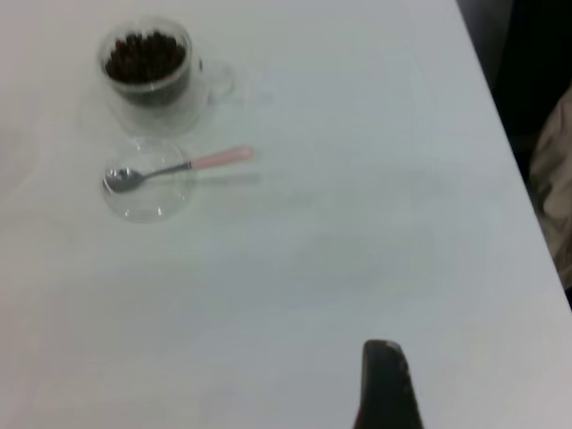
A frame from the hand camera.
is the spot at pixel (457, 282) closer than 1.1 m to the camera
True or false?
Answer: True.
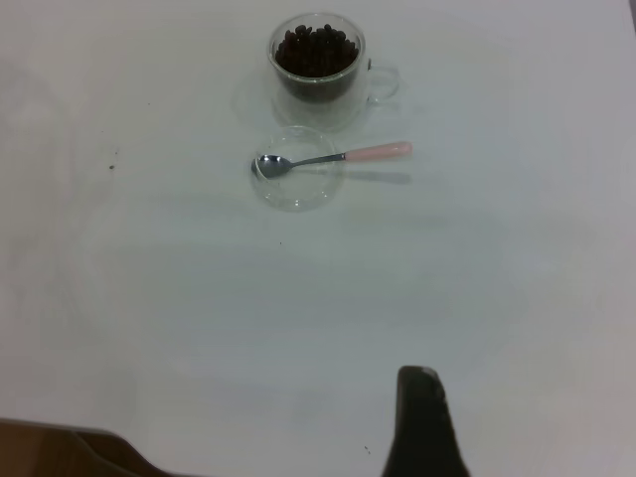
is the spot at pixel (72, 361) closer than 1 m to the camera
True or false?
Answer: True.
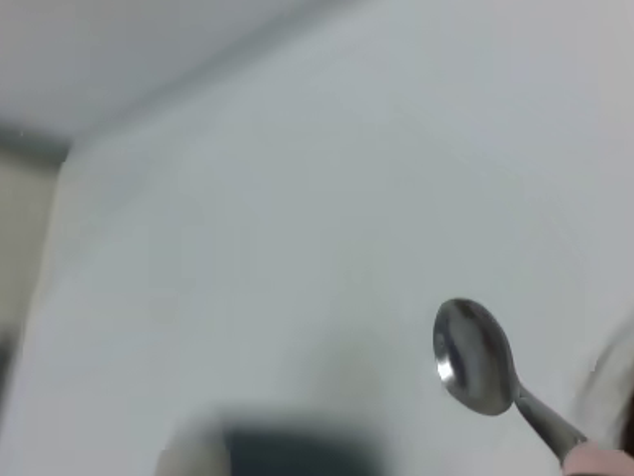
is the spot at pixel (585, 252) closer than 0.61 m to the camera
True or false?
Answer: True.
